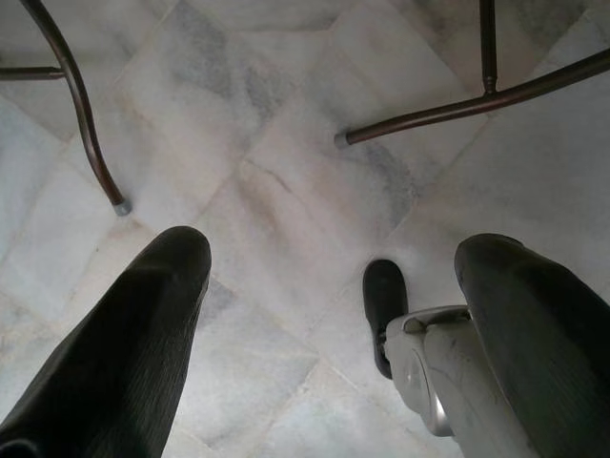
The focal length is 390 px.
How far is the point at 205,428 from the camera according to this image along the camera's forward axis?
0.65m

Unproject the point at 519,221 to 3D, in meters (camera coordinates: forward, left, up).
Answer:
(0.627, -0.344, 0.010)

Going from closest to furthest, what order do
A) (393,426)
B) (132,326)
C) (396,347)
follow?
(132,326) < (396,347) < (393,426)

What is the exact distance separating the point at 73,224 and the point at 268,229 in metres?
0.34

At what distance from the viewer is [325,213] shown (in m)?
0.64

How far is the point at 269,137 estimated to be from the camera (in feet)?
2.14

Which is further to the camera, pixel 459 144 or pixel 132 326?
pixel 459 144

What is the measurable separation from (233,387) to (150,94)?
0.52 m

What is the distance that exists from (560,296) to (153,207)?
0.67 m

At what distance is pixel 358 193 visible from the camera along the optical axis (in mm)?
642

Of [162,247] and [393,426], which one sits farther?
[393,426]

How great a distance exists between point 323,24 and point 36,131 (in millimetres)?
532

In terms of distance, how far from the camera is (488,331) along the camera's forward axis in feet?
0.29

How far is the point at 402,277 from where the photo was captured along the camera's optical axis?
24.57 inches

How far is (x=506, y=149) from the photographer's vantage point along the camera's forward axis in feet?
2.07

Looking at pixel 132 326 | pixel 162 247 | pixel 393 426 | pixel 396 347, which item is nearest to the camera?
pixel 132 326

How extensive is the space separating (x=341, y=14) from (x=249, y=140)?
10.34 inches

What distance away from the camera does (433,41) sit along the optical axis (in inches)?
25.29

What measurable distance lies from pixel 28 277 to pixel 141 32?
46.9 centimetres

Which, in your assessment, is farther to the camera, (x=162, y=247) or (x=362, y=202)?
(x=362, y=202)

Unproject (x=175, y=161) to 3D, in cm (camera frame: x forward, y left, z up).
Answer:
(66.2, 22.5, 11.3)

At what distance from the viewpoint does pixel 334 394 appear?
0.63 m

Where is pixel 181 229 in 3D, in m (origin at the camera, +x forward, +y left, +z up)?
(0.101, 0.033, 0.000)
